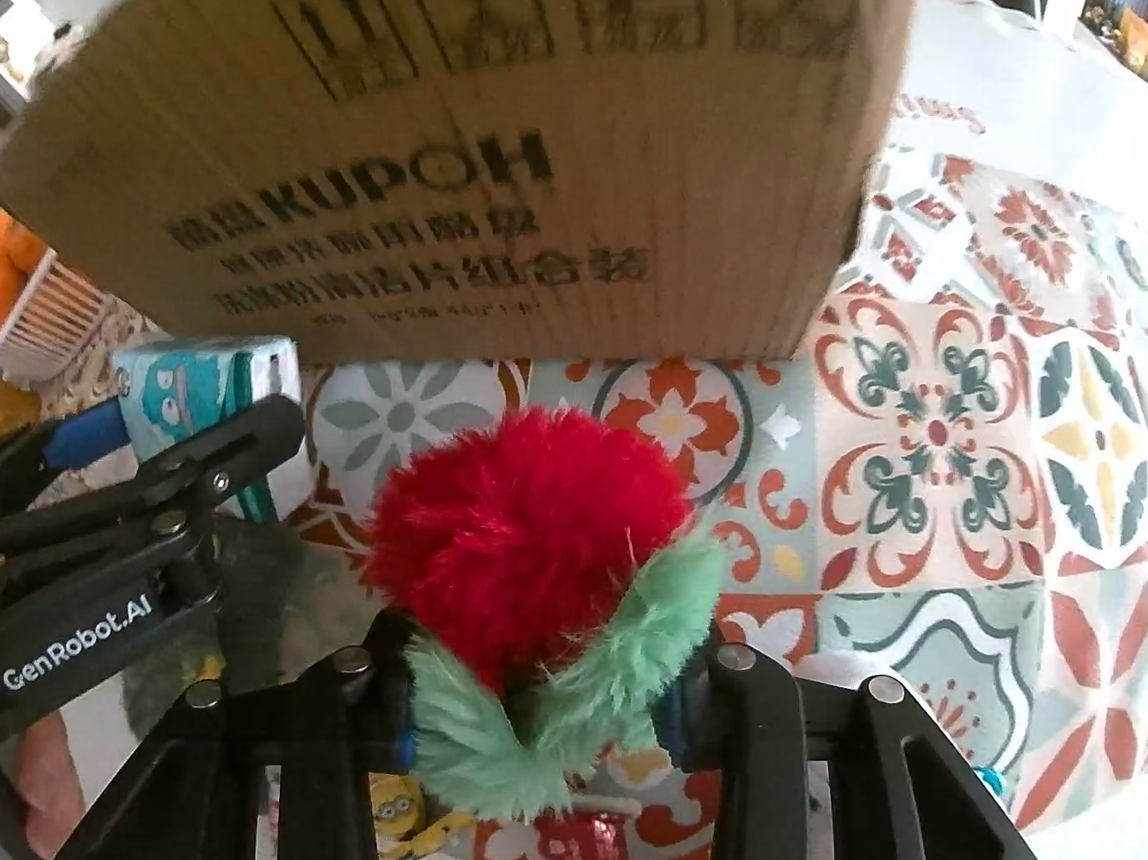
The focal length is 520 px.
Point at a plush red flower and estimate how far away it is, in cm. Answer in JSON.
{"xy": [512, 537], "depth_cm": 8.7}
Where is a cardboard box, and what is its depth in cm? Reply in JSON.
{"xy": [429, 103], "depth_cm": 7.0}
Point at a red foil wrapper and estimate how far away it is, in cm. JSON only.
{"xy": [581, 846], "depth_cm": 10.1}
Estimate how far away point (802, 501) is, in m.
0.136
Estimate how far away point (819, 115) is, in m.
0.060
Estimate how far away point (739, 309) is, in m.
0.120
